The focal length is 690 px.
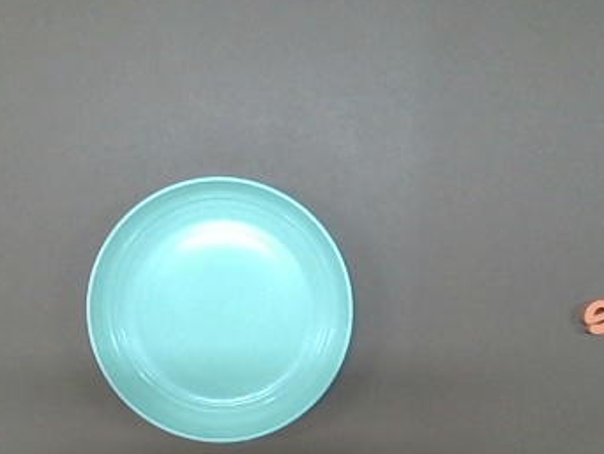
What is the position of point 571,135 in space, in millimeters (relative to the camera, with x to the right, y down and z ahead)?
(201, -67, 542)

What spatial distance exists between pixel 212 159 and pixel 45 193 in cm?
13.3

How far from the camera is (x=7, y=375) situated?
0.515 m

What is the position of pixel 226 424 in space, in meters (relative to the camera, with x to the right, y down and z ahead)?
(-0.057, 0.150, 0.507)

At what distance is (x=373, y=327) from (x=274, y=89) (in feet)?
0.647

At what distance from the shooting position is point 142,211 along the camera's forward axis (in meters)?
0.500

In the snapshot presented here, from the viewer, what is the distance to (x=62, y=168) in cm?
52.0

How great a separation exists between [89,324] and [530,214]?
13.50 inches

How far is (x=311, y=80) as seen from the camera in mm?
532

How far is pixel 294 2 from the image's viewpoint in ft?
1.745

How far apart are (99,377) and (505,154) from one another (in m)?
0.356

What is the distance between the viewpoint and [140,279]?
51.7 centimetres

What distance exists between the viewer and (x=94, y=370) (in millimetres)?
520

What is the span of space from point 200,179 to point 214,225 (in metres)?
0.041

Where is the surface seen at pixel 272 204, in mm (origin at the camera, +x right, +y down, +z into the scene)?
(-23, -16, 512)

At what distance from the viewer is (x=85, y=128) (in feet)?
1.712

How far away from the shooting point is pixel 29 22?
0.520m

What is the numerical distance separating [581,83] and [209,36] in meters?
0.281
